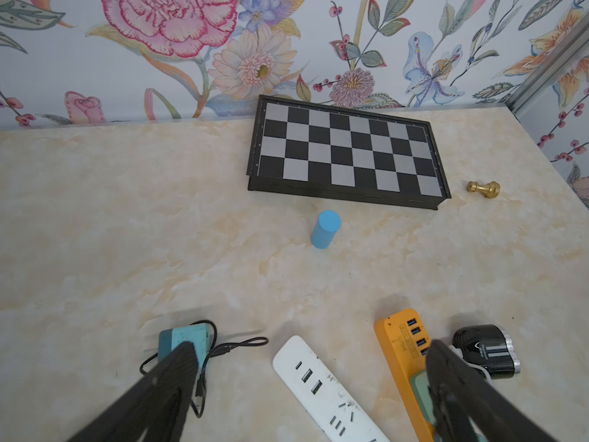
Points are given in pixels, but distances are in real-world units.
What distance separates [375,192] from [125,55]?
15.53 inches

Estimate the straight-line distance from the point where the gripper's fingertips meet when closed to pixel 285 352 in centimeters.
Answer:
19.5

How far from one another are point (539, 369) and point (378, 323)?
23.3cm

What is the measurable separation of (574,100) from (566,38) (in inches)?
4.80

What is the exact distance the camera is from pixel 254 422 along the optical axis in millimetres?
264

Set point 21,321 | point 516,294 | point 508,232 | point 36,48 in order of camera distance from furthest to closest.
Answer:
1. point 508,232
2. point 516,294
3. point 36,48
4. point 21,321

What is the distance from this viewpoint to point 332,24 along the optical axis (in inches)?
14.57

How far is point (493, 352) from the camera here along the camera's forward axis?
0.28 meters

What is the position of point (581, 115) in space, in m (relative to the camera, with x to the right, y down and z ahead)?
(0.632, -0.217, 0.494)

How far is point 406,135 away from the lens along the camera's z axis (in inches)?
16.77

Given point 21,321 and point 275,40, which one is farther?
point 275,40

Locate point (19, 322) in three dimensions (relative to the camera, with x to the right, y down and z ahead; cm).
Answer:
(-28.7, 9.9, 28.6)

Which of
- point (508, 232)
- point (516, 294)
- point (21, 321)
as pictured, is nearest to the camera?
point (21, 321)

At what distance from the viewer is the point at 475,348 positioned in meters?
0.29

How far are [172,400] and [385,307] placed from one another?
0.30m

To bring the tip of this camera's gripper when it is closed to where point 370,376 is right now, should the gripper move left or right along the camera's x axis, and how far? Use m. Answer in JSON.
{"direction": "right", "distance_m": 0.083}

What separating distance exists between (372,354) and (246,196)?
0.866ft

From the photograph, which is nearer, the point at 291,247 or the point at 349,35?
the point at 291,247

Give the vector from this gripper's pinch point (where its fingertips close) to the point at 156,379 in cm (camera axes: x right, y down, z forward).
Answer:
(-4.8, -0.4, -1.8)

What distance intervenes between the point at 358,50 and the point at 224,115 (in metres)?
0.26

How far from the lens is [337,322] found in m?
0.31

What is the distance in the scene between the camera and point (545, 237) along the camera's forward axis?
40.8 cm

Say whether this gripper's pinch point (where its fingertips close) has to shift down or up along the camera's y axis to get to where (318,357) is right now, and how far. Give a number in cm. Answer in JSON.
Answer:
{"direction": "down", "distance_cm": 9.1}

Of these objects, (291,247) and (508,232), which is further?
(508,232)

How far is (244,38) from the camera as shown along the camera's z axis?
364mm

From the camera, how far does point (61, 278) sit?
1.010 ft

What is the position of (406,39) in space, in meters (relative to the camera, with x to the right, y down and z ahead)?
(0.196, -0.296, 0.412)
